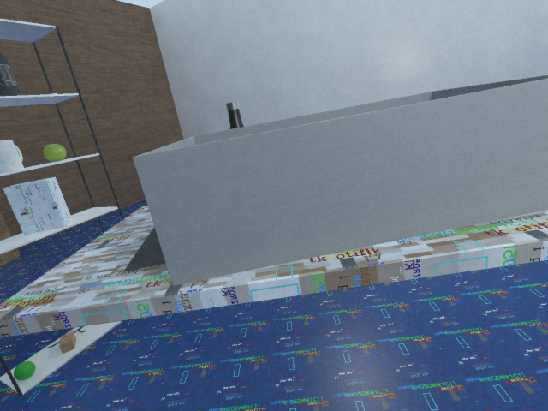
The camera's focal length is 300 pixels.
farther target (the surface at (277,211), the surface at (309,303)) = surface at (309,303)
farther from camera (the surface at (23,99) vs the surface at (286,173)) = surface at (23,99)
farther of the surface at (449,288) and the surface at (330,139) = surface at (449,288)
